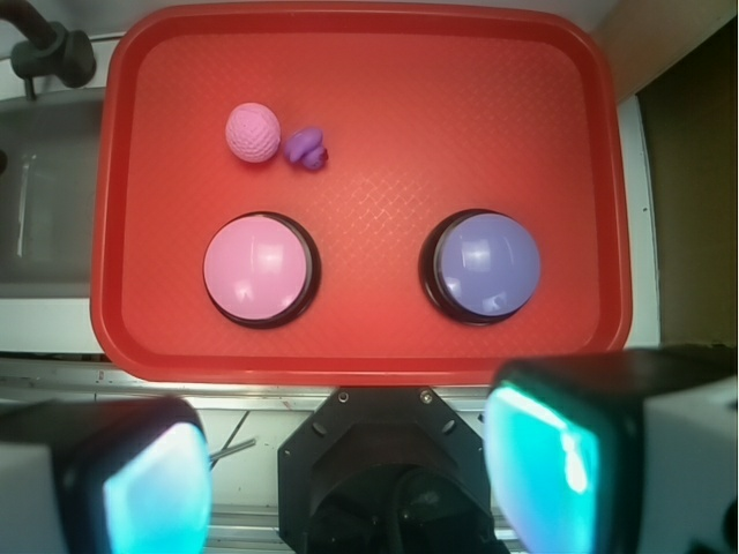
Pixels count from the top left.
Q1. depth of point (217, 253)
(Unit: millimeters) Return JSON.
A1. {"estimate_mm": 257}

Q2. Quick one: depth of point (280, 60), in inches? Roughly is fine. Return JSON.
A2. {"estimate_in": 12}

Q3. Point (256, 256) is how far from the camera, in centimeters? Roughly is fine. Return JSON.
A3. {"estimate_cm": 26}

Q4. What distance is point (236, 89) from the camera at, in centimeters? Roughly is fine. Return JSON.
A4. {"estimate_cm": 30}

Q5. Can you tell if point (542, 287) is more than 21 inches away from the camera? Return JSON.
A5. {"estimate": false}

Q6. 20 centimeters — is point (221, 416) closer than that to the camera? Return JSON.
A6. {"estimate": false}

